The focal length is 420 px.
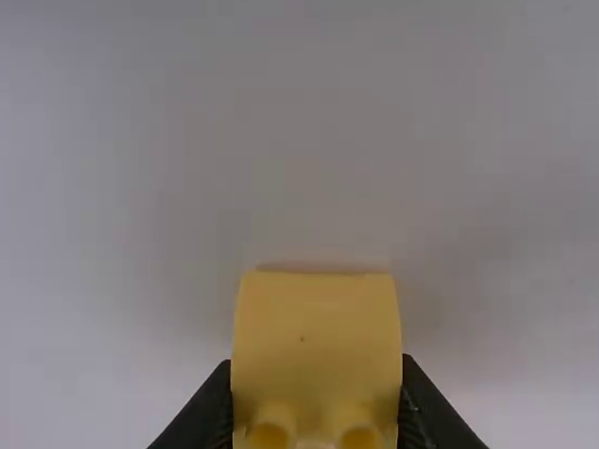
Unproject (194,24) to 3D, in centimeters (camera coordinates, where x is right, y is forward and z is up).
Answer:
(-1.7, 6.9, 3.2)

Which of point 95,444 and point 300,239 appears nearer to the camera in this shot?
point 300,239

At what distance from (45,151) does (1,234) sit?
2.7cm

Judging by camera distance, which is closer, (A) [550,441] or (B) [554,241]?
(B) [554,241]

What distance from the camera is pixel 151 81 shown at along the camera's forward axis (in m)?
0.074

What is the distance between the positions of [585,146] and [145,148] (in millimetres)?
81

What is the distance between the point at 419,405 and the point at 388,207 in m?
0.037

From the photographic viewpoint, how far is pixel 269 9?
6.6 centimetres

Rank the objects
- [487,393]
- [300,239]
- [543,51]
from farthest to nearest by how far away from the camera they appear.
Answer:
[487,393] → [300,239] → [543,51]

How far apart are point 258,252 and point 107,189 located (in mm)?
34

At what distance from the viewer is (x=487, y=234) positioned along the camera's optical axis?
8.5 centimetres

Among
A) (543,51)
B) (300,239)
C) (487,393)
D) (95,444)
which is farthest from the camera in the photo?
(95,444)

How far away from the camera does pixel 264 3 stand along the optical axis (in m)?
0.066

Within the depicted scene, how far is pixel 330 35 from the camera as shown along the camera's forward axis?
0.222 ft

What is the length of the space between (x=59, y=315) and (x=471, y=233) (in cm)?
10.4

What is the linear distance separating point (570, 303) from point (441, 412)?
0.050 m

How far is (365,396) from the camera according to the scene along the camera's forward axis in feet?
0.257

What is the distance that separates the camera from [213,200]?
0.285 feet

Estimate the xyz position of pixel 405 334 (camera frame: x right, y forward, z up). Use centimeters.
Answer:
(2.6, 10.3, -2.7)

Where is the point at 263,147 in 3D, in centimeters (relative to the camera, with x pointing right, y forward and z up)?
(-0.7, 7.9, 1.4)

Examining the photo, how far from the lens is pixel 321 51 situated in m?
0.069

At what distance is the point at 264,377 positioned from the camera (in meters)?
0.080

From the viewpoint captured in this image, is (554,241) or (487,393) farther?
(487,393)
